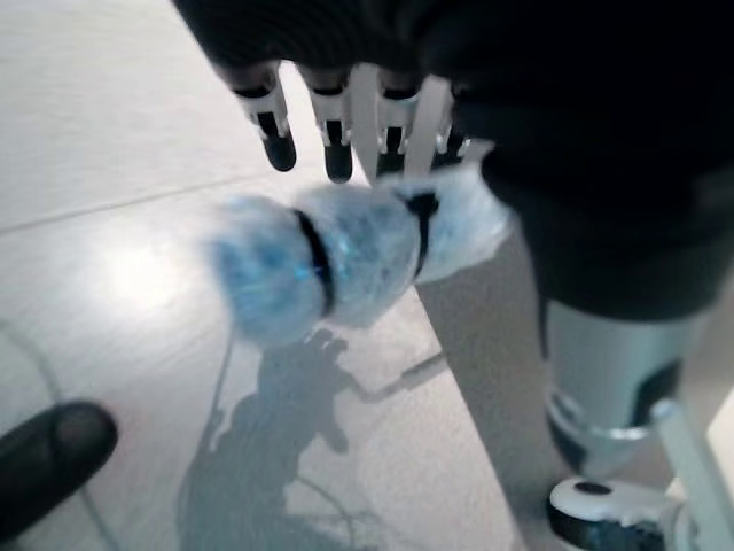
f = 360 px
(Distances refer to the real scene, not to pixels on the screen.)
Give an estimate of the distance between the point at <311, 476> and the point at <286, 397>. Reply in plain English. Approximately 0.09 metres.
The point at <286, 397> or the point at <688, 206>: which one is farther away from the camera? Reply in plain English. The point at <286, 397> is the farther one.
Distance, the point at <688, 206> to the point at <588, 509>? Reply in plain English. Around 0.44 metres.
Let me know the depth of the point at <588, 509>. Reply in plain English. Its depth is about 0.39 metres.
